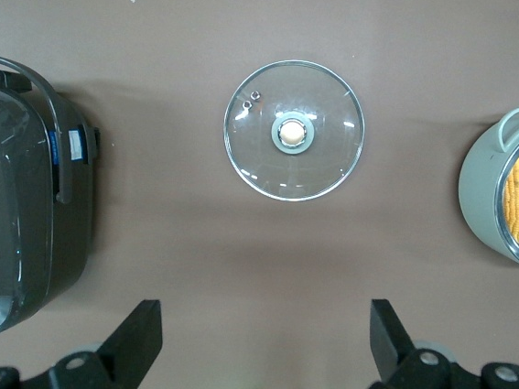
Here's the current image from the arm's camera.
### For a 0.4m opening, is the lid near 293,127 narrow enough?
Yes

